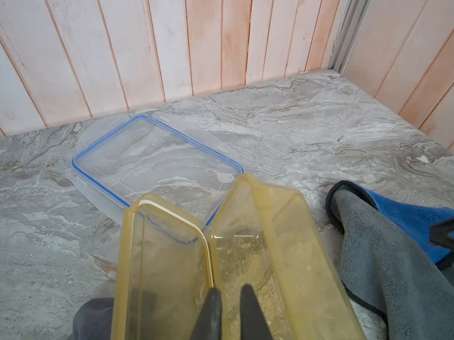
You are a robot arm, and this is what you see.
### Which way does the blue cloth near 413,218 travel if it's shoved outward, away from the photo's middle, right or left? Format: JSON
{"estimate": "right"}

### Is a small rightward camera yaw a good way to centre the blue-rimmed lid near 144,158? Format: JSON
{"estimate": "no"}

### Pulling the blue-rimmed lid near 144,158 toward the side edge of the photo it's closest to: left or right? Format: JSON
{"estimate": "left"}

